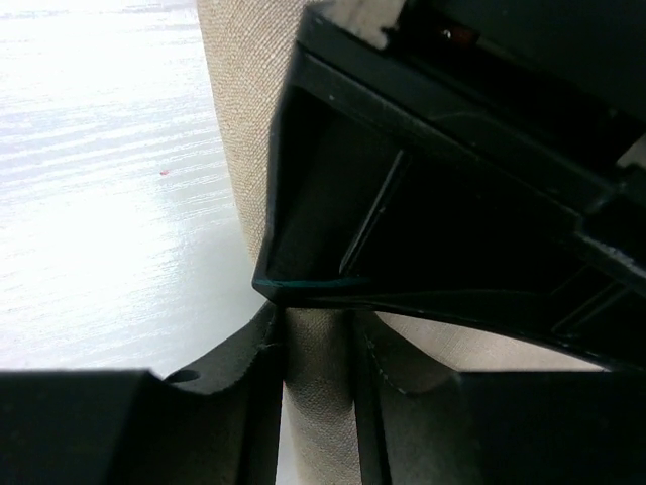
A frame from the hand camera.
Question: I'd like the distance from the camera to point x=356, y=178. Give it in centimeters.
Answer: Roughly 7.8 cm.

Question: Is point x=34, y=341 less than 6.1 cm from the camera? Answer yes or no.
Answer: no

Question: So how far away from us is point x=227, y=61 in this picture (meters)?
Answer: Roughly 0.115 m from the viewpoint.

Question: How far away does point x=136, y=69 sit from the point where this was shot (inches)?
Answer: Estimated at 4.8 in.

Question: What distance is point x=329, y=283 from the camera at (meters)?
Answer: Somewhere near 0.102 m.

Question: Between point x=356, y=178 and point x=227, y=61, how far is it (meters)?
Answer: About 0.065 m.

